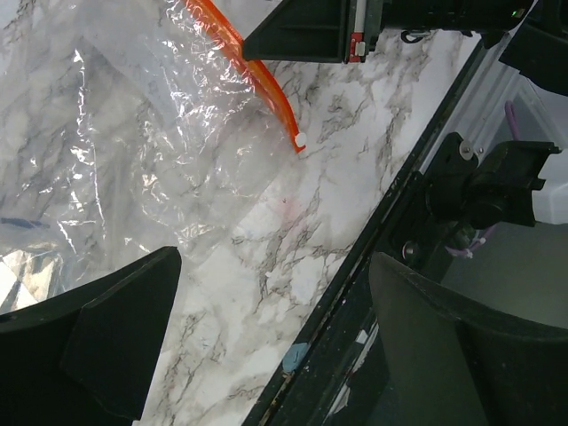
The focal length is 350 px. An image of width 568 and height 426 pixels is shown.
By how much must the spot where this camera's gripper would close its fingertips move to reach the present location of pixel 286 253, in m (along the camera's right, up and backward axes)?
(0.006, -0.021, -0.239)

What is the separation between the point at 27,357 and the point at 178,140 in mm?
297

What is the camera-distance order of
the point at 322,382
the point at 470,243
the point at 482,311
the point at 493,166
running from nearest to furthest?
the point at 482,311 < the point at 493,166 < the point at 322,382 < the point at 470,243

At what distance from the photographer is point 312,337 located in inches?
16.10

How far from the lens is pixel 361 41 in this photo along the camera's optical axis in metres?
0.245

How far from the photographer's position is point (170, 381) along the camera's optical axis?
13.15 inches

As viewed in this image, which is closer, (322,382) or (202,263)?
(202,263)

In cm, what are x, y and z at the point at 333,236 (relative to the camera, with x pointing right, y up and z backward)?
(5.6, -2.3, -41.6)

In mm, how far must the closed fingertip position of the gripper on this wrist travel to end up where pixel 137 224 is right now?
216

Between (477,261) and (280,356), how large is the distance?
340mm

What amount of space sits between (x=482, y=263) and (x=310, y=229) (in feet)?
1.017

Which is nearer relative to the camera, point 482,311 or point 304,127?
point 482,311

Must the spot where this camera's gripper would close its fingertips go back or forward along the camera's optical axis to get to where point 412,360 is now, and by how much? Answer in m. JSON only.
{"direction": "back", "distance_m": 0.052}

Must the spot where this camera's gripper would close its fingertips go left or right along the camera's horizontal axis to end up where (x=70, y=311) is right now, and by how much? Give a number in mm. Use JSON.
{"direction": "left", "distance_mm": 43}

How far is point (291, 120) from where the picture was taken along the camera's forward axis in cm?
36.0

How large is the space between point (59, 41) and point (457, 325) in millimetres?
362

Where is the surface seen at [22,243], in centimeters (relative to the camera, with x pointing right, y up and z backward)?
(-21.3, -2.1, -27.8)

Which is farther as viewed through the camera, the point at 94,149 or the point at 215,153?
the point at 215,153

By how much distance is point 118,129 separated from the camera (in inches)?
12.34

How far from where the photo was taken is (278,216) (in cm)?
38.4

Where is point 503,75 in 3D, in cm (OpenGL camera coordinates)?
(35.1, 22.9, -55.6)

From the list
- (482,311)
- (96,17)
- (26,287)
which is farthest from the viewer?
(96,17)

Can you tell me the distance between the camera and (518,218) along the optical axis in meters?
0.363

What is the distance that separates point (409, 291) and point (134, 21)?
34.6 cm

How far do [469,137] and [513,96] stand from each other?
0.447ft

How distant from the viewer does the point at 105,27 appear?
0.308m

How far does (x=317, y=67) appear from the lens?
40.5cm
